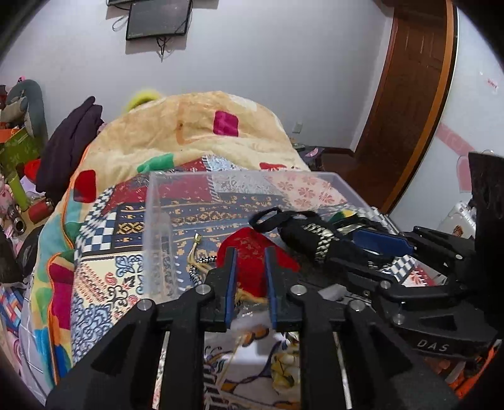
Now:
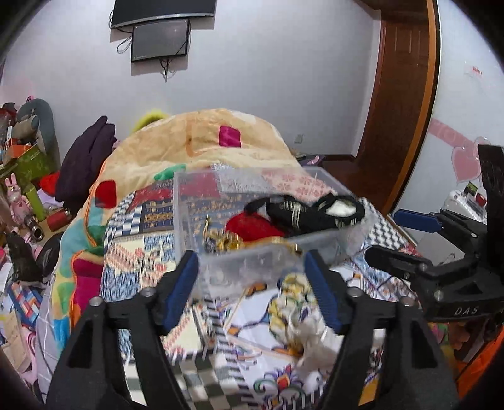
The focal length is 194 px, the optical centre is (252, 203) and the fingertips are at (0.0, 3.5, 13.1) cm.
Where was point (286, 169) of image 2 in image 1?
[288, 165]
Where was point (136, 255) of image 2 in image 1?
[106, 282]
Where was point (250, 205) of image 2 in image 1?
[255, 218]
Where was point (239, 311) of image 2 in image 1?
[235, 364]
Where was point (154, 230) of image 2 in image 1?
[128, 247]
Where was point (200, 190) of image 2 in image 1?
[188, 190]
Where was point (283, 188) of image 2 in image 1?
[284, 188]
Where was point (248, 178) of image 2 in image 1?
[245, 175]
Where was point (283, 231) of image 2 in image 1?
[297, 261]
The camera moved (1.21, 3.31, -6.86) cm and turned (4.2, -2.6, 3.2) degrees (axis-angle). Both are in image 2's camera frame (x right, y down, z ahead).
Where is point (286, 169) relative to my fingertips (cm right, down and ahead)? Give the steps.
In image 1: (288, 165)
Lens distortion: small
Corrected for the turn = (288, 165) rotated by (-4.2, 2.6, -3.2) degrees = (295, 177)
Shift in x = 295 − 286 = 9 px, too small to triangulate
Depth by eye ≈ 32.4 cm
Right of the camera ≈ 5.8 cm
Down from the camera ≈ -5.8 cm
Offset = (right, down, depth) − fingertips = (5.8, -5.8, 32.4) − (0.0, 3.5, 13.1) = (5.8, -9.3, 19.3) cm
Between the fingers? no
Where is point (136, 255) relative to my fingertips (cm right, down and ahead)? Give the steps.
In image 1: (106, 282)
Lens distortion: too large to triangulate
Depth by eye ≈ 21.7 cm
Right of the camera ≈ -15.4 cm
Down from the camera ≈ 6.9 cm
Offset = (right, down, depth) − fingertips = (-15.4, 6.9, 21.7) − (0.0, 3.5, 13.1) = (-15.4, 3.4, 8.6) cm
Between the fingers? no
